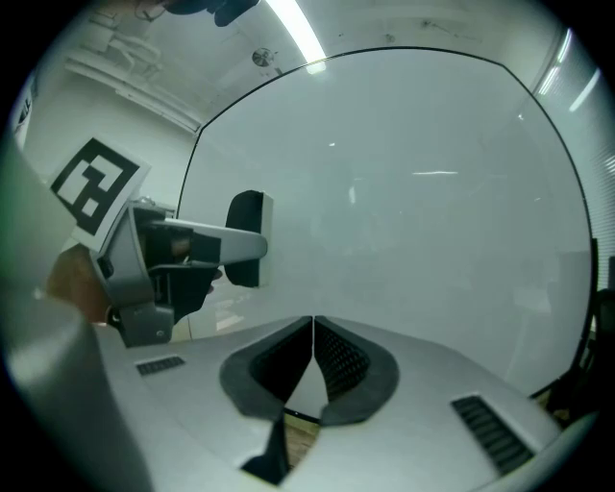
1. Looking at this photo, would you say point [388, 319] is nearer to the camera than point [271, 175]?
yes
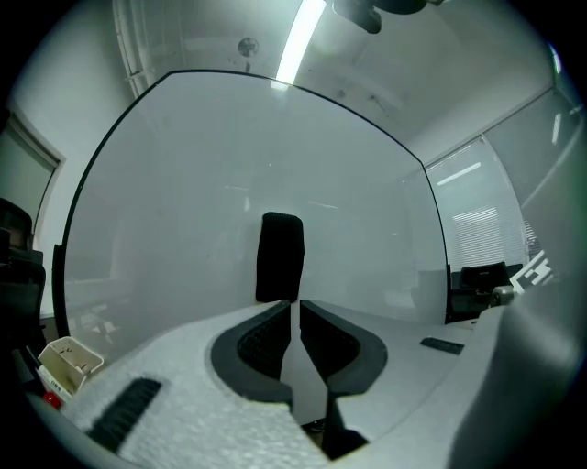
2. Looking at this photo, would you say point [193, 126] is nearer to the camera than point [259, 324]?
no
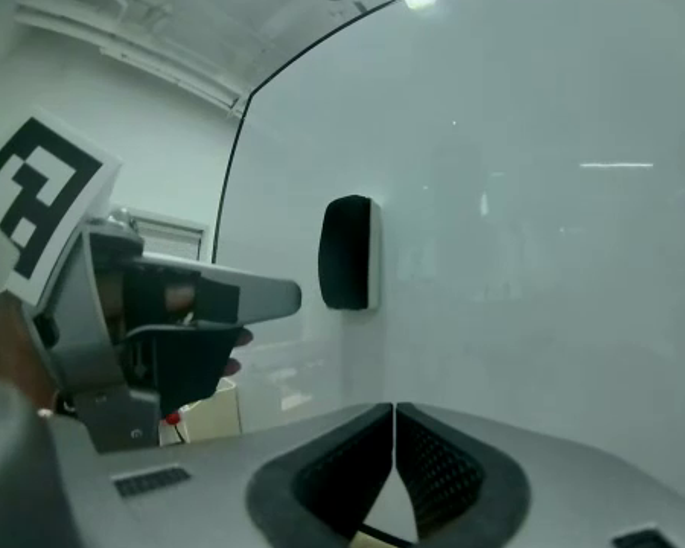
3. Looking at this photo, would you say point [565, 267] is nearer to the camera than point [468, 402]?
yes
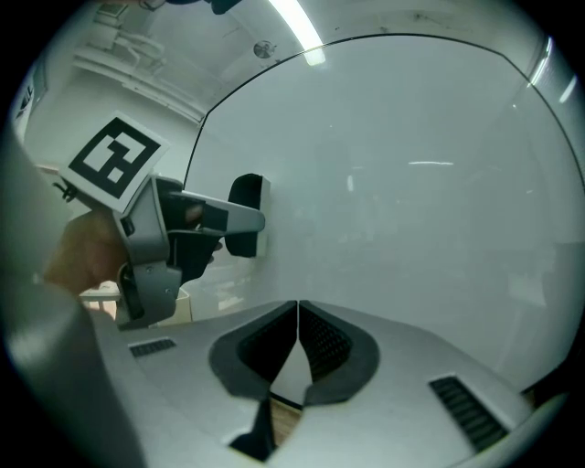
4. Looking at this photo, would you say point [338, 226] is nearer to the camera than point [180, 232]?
no
